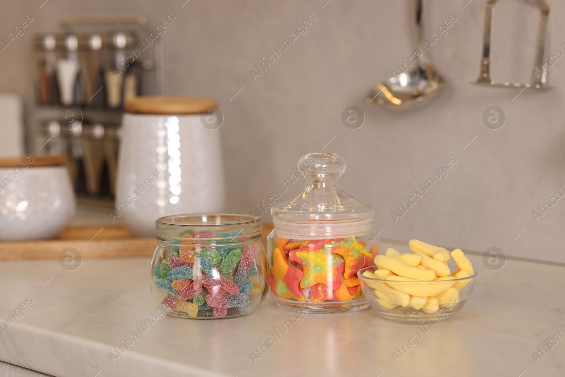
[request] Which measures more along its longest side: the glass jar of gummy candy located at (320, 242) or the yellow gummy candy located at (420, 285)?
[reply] the glass jar of gummy candy
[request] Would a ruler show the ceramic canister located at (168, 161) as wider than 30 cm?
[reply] no
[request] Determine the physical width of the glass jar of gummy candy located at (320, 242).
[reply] roughly 11.0 cm
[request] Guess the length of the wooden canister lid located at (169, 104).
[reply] roughly 12.4 cm
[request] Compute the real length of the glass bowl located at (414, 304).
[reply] roughly 9.8 cm
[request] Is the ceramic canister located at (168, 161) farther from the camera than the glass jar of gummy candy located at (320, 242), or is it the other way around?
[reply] the ceramic canister
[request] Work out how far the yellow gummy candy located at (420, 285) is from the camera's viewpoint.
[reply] roughly 81.0 cm
